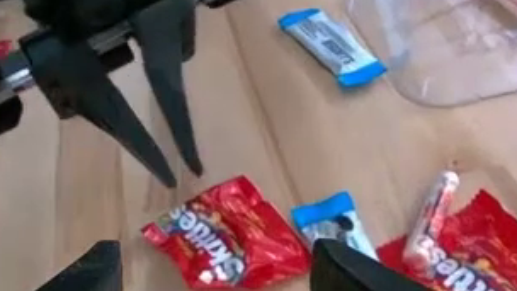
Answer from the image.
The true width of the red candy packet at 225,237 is 6.2 cm.
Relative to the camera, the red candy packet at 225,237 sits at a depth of 29.3 cm.
